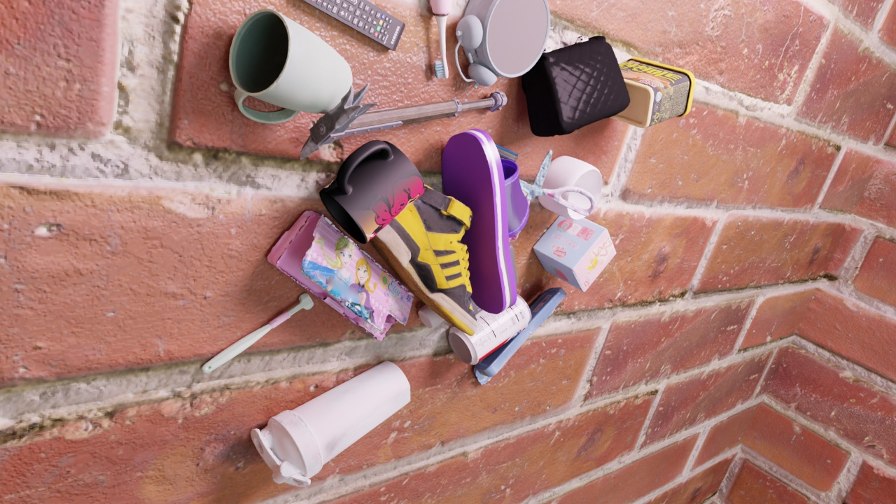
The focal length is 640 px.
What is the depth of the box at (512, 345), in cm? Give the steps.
Opposite edges: (561, 288), (476, 379)
Actual size across the line of sight ~ 22.2 cm
Size in pixels = sqrt((561 - 476)**2 + (379 - 288)**2) = 125 px
Depth = focal length * actual size / size in pixels = 640 * 22.2 / 125 = 113.7 cm
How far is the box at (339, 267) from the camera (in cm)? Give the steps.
Opposite edges: (285, 231), (407, 322)
Actual size across the line of sight ~ 19.4 cm
Size in pixels = sqrt((407 - 285)**2 + (322 - 231)**2) = 152 px
Depth = focal length * actual size / size in pixels = 640 * 19.4 / 152 = 81.7 cm
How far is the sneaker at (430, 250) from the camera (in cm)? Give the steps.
Opposite edges: (377, 233), (476, 330)
Actual size across the line of sight ~ 19.1 cm
Size in pixels = sqrt((476 - 377)**2 + (330 - 233)**2) = 139 px
Depth = focal length * actual size / size in pixels = 640 * 19.1 / 139 = 87.9 cm
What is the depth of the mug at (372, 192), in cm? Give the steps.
Opposite edges: (332, 218), (406, 155)
Actual size across the line of sight ~ 11.4 cm
Size in pixels = sqrt((406 - 332)**2 + (218 - 155)**2) = 97 px
Depth = focal length * actual size / size in pixels = 640 * 11.4 / 97 = 75.2 cm
